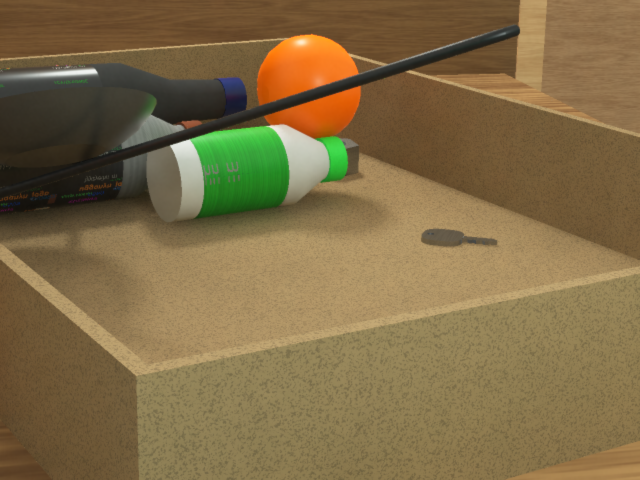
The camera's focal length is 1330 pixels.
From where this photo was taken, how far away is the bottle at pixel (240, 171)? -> 32.8in
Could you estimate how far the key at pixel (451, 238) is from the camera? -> 31.8in
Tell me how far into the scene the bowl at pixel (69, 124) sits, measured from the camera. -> 28.2in
